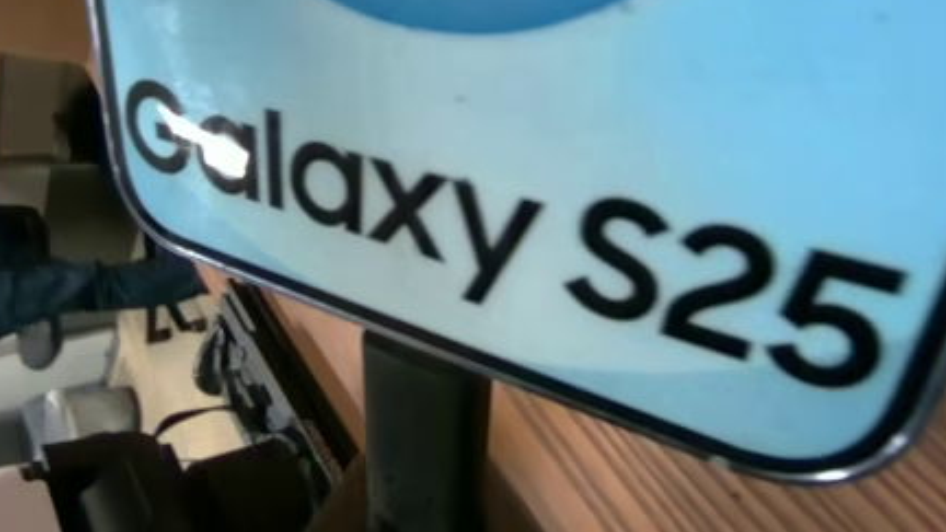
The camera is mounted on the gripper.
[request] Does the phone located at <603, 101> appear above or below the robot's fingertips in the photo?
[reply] In the photo, the phone located at <603, 101> is above the robot's fingertips.
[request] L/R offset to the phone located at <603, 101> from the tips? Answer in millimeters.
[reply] My estimate is 11 mm to the right.
